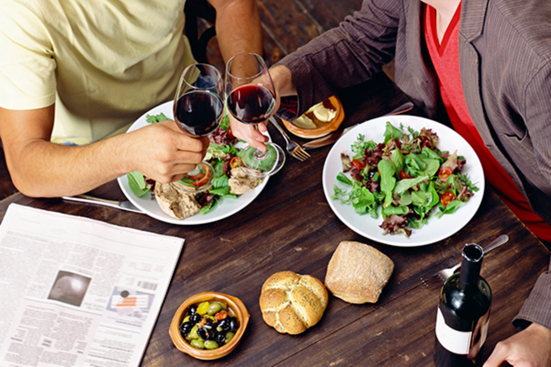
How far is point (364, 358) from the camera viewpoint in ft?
3.56

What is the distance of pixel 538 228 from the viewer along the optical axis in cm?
151

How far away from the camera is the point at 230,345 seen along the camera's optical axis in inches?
42.8

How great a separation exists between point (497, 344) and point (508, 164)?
0.53 m

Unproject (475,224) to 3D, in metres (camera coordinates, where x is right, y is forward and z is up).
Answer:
(0.55, 1.24, -0.11)

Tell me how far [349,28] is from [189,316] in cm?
110

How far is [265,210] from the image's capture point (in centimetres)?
135

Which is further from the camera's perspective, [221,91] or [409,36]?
[409,36]

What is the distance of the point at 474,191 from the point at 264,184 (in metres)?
0.60

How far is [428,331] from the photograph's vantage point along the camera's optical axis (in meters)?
1.10

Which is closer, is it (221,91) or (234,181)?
(221,91)

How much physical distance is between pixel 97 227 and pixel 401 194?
88 centimetres

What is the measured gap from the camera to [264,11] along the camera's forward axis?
3.40m

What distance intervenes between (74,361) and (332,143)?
0.96 metres

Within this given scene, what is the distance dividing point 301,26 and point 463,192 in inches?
95.3

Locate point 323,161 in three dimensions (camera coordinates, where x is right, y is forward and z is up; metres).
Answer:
(0.15, 1.43, 0.07)

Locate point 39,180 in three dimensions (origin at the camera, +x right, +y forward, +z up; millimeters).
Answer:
(-699, 1337, 10)

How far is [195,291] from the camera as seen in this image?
122 centimetres

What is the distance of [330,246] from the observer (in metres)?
1.26

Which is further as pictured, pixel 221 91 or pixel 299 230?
pixel 299 230

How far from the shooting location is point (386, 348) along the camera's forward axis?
1.09m
